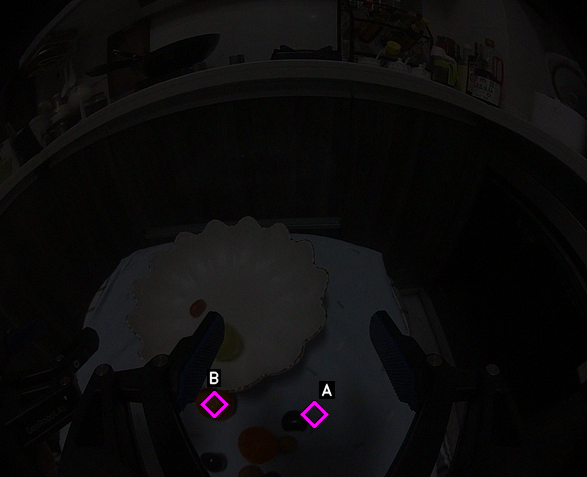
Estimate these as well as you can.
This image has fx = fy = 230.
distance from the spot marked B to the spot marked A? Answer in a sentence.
The spot marked B and the spot marked A are 11.6 centimeters apart.
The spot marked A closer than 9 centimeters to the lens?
no
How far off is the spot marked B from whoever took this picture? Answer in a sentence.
The estimated depth of the spot marked B from the camera is 20.1 centimeters.
